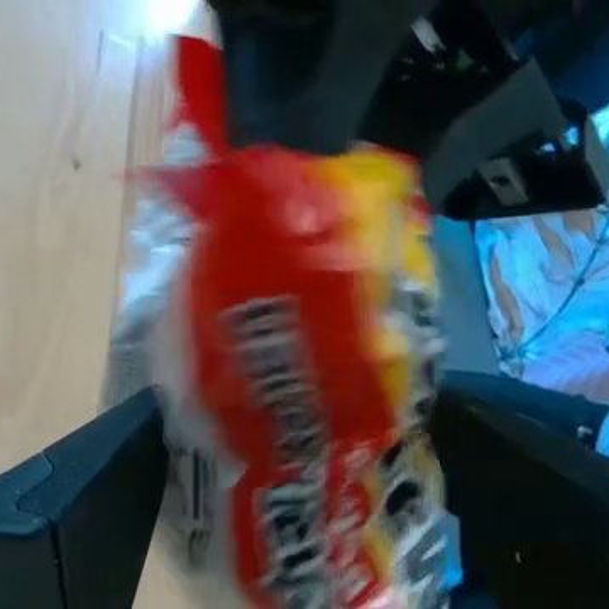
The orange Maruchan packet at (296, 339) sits 83 mm from the camera.
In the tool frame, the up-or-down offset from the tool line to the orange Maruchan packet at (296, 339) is 23 mm up.
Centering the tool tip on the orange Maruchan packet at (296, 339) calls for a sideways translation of 3 mm to the left.
